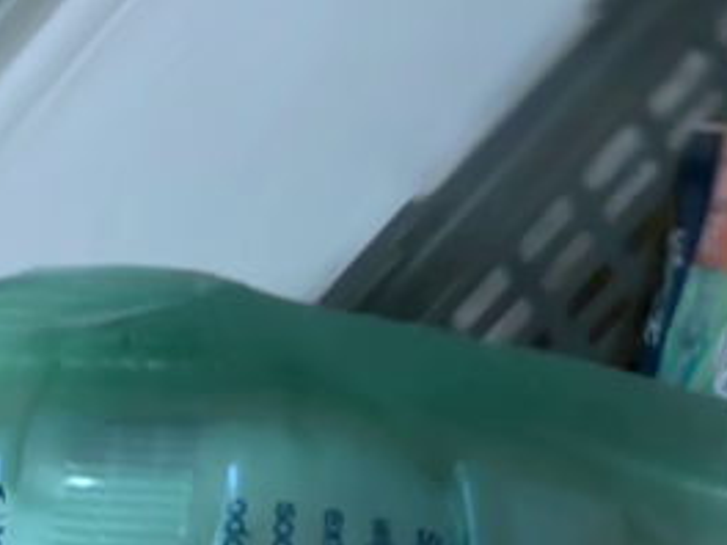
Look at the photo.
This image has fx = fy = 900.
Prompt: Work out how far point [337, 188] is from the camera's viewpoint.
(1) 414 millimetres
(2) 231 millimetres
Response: 1

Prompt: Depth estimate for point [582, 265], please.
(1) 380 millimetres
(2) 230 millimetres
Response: 1

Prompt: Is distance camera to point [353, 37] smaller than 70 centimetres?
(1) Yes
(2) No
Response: 1

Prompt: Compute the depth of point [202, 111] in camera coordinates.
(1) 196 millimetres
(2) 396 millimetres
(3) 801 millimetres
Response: 2

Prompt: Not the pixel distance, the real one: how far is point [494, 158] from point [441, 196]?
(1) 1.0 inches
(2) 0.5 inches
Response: 1

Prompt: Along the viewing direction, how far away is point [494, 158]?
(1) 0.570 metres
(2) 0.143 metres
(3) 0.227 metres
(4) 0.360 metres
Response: 4

